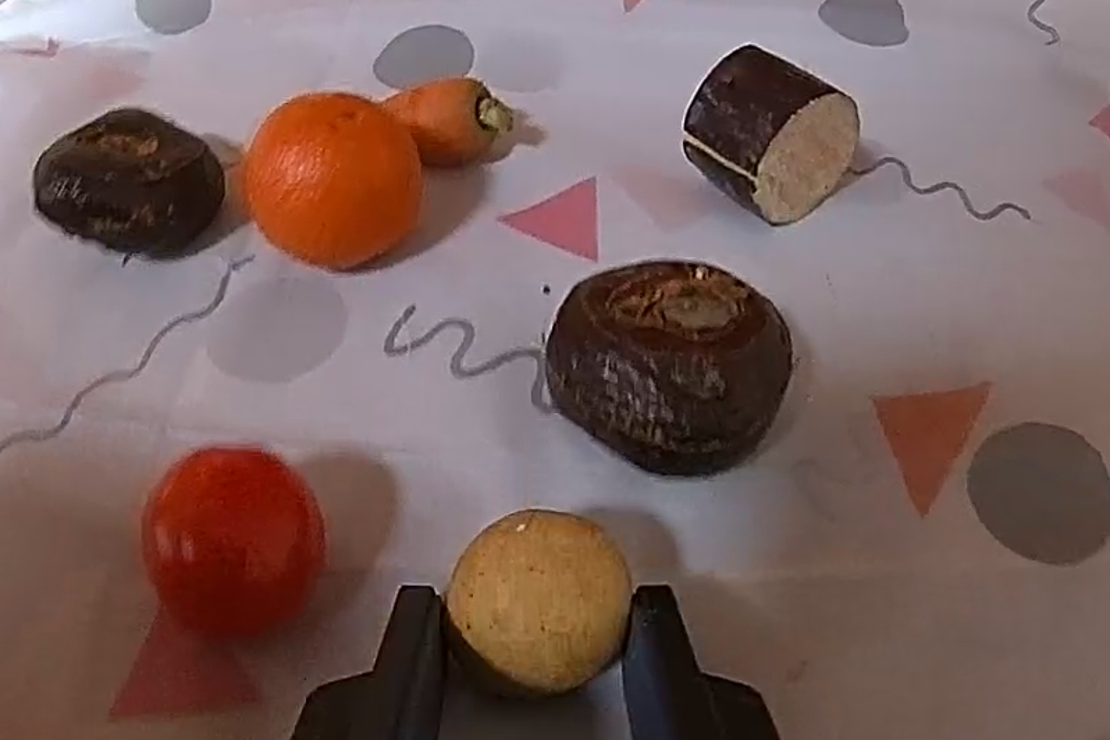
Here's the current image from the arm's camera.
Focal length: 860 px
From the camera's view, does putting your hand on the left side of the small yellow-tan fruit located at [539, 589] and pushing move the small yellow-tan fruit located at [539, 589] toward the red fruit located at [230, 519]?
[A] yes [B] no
B
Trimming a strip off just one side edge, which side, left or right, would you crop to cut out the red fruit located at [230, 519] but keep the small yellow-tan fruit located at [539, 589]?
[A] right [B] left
B
